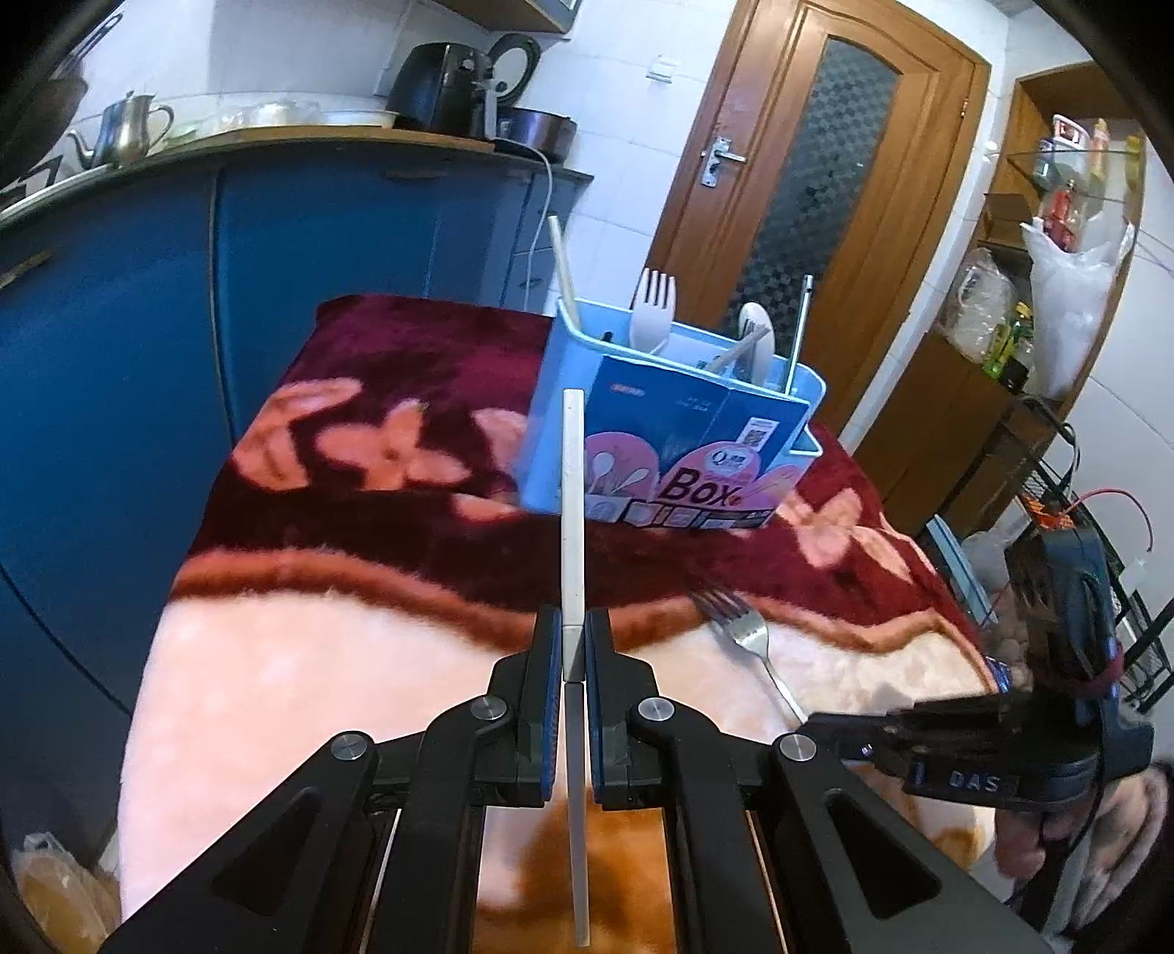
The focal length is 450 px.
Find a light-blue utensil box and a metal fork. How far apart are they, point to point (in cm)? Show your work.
Light-blue utensil box: pixel (687, 445), depth ≈ 23.3 cm
Metal fork: pixel (735, 617), depth ≈ 22.7 cm
Offset in the image plane ≈ 9.5 cm
Depth offset = 23.3 - 22.7 = 0.6 cm
Straight-line distance = √(offset in the image plane² + depth offset²) = √(9.5² + 0.6²) = 9.5 cm
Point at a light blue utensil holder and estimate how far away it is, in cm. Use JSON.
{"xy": [572, 356], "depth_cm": 20.5}
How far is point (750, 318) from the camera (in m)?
0.256
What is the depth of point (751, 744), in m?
0.072
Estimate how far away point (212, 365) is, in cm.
40.0
